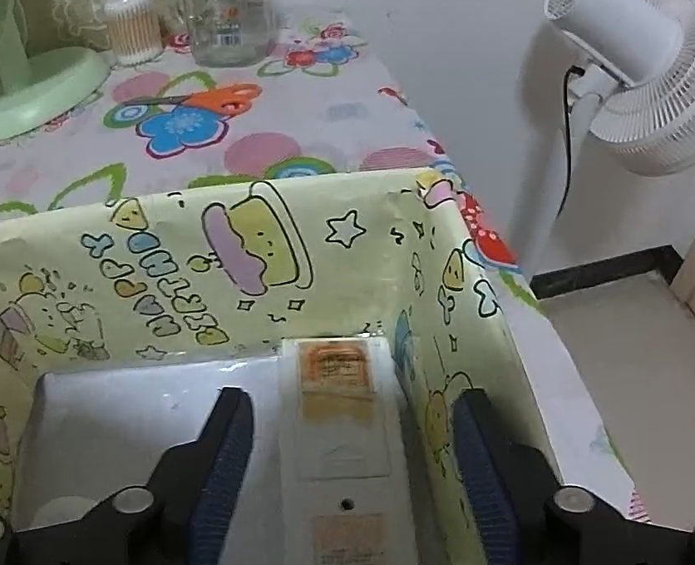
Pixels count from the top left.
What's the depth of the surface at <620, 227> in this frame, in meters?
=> 1.051 m
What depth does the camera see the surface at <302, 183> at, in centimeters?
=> 16.4 cm
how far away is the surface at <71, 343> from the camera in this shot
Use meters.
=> 0.193 m
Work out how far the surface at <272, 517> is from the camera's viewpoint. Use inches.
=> 6.9 in
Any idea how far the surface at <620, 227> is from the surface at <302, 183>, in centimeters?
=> 109.8 cm
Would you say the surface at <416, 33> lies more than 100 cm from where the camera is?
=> no
